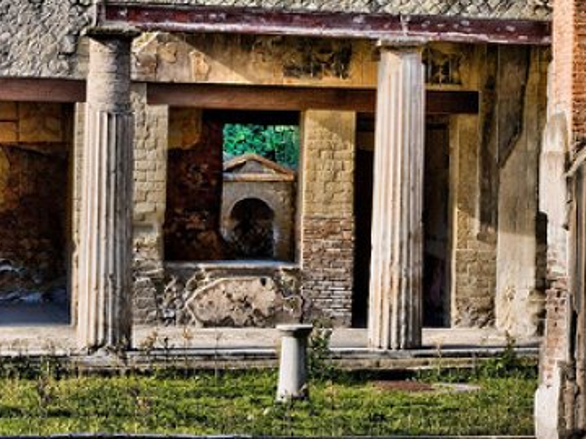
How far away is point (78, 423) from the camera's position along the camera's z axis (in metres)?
11.5

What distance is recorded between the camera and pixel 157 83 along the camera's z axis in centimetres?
1771

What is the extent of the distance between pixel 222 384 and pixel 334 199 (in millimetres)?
4772

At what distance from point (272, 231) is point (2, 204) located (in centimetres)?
345

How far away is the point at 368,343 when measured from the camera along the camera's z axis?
637 inches

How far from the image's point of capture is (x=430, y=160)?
69.1ft

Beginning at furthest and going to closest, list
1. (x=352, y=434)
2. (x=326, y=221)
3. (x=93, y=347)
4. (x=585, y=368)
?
(x=326, y=221) → (x=93, y=347) → (x=352, y=434) → (x=585, y=368)

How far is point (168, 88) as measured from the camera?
17771 mm

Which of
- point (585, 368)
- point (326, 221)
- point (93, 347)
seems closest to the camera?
point (585, 368)

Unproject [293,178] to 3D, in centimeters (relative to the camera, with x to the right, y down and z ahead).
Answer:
(1, -53, 2105)

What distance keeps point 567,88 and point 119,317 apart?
6.71 metres

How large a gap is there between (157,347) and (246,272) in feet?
9.01

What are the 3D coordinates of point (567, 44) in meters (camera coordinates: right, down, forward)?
(1.59, -1.02, 9.57)

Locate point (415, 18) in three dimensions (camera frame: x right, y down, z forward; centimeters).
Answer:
(119, -194, 1595)

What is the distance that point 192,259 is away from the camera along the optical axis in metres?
19.5

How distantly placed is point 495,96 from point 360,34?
310 centimetres

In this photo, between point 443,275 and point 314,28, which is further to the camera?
point 443,275

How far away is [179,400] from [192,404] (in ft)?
0.60

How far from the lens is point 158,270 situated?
18.1 metres

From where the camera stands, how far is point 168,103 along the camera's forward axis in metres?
17.8

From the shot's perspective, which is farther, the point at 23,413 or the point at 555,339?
the point at 23,413

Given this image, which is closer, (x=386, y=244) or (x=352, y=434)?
(x=352, y=434)

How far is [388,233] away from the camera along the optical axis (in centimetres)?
1603
